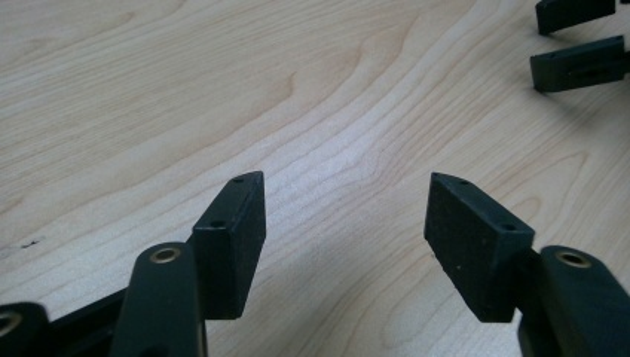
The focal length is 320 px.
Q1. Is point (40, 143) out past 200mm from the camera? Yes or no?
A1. no

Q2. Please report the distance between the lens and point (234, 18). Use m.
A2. I'd say 0.200m.

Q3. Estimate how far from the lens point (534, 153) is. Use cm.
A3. Its depth is about 16.8cm.

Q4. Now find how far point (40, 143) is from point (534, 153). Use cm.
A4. That's roughly 23.8cm.

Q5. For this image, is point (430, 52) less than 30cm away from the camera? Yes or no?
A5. yes

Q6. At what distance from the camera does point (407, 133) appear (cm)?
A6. Roughly 16.6cm from the viewpoint.

